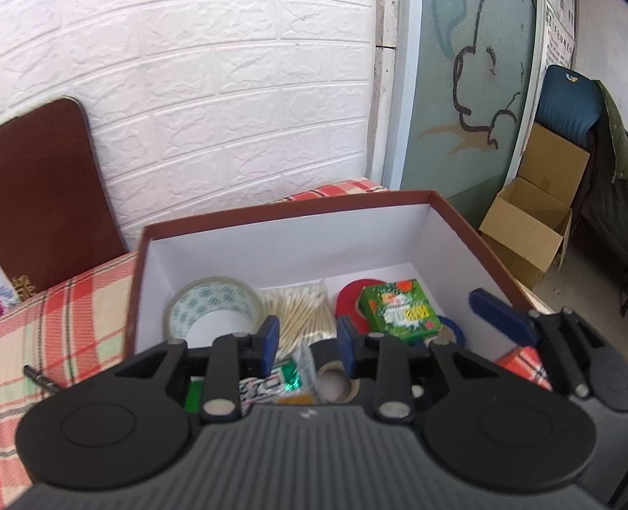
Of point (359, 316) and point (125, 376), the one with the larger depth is point (359, 316).
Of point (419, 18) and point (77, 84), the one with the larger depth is point (419, 18).
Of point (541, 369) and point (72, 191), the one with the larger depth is point (72, 191).
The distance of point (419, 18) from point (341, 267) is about 0.495 m.
